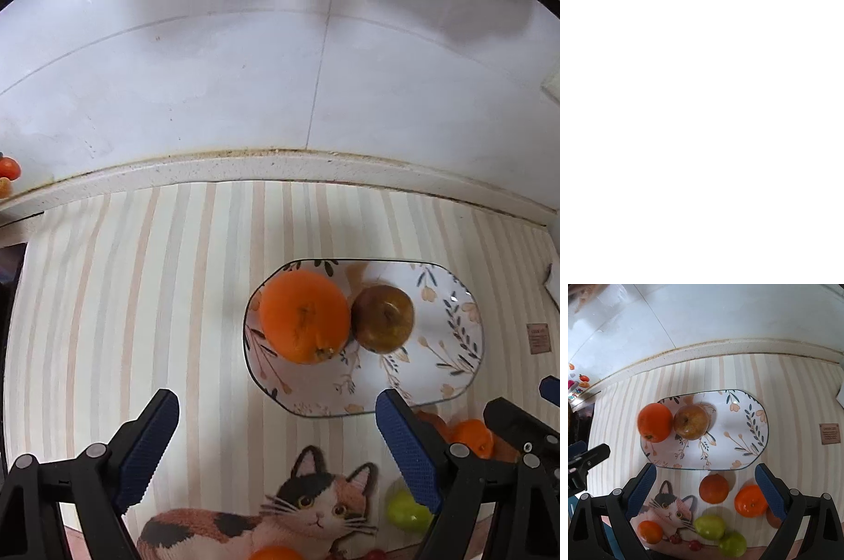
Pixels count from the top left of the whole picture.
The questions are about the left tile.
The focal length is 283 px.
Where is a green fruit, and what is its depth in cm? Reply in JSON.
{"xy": [405, 509], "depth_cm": 20.7}
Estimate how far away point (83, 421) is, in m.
0.25
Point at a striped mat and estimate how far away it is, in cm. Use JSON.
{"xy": [182, 299], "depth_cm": 29.8}
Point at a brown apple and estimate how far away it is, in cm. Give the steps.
Pixel: (383, 319)
Edges: (382, 284), (382, 354)
Apparent span = 354 - 284 = 70 px
Real span ≈ 6.3 cm
Distance from the camera = focal length · real span / apparent span = 283 · 6.3 / 70 = 25.5 cm
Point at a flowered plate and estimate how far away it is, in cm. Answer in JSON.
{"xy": [434, 369], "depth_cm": 27.7}
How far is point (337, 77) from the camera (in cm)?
20.3
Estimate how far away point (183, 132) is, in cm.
27.0
